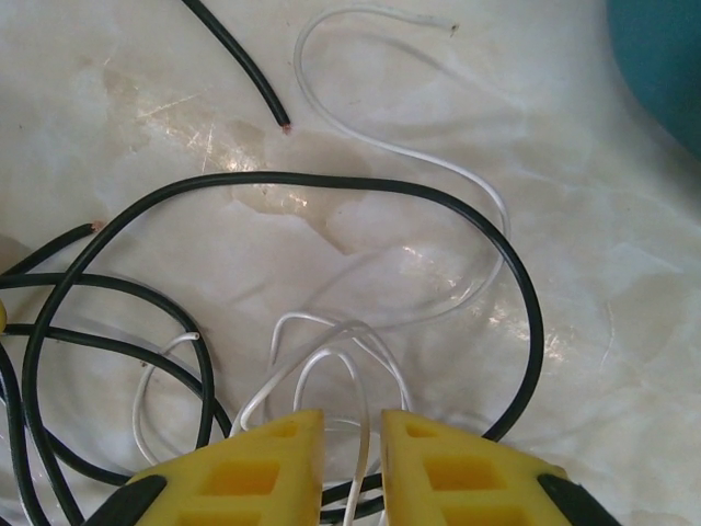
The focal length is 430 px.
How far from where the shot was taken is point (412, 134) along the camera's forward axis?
0.115 meters

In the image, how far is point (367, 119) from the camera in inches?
4.51

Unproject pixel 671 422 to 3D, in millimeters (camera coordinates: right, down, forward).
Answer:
(96, 46, 127)

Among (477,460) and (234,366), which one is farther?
(234,366)

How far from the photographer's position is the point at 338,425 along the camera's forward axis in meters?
0.128

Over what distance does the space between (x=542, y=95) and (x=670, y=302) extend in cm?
6.9

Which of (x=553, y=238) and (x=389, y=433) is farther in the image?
(x=553, y=238)

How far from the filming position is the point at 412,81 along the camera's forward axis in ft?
0.370

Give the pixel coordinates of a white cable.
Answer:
(365, 425)

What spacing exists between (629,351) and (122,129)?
0.155 m

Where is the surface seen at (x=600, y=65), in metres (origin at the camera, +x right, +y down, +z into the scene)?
(0.066, -0.053, 0.112)

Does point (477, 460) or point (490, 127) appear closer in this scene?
point (477, 460)

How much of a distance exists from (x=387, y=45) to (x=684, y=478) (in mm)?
154

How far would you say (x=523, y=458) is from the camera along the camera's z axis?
6.8 centimetres

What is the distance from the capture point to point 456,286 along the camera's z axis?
121mm

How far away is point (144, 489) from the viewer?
0.197 feet

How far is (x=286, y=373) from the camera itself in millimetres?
125

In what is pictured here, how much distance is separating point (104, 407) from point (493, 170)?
0.131 metres

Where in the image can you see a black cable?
[536, 324]
